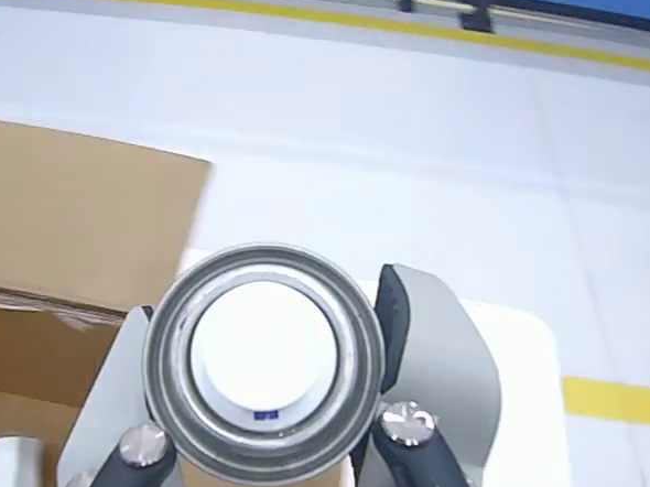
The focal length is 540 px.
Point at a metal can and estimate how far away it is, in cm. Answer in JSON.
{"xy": [267, 367], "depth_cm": 9.9}
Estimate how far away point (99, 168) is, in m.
0.35
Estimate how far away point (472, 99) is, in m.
1.79
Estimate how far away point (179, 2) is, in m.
2.07
